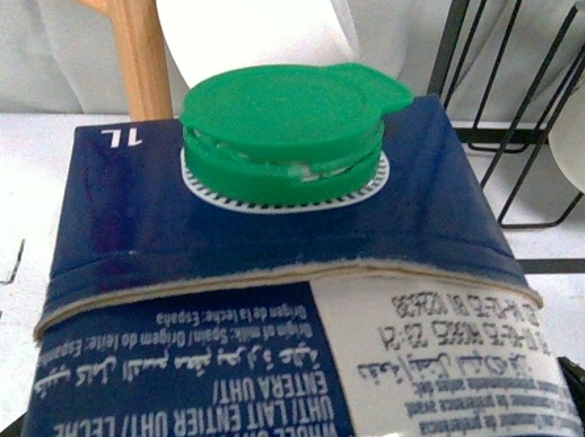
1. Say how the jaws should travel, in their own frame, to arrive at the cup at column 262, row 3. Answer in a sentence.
Head 0.5 inches left, 2.0 inches up and 5.5 inches forward.
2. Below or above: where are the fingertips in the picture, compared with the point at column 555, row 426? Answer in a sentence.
The fingertips appear above the point at column 555, row 426 in the picture.
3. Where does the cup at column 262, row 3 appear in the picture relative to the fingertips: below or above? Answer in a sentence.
The cup at column 262, row 3 appears above the fingertips in the picture.
